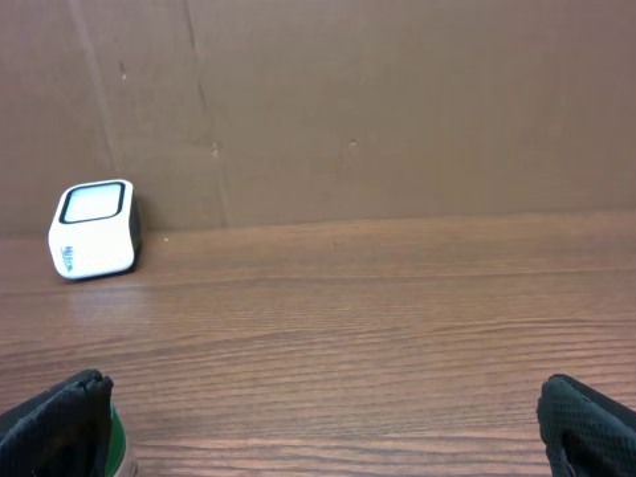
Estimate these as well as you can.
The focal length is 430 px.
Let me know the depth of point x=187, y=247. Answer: 0.603 meters.
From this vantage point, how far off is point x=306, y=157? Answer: 0.605 meters.
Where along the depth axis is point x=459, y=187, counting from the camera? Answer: 0.612 meters.
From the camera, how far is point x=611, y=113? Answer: 0.554 meters.
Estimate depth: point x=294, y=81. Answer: 0.560 meters.
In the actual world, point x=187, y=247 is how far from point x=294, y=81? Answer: 0.267 meters.
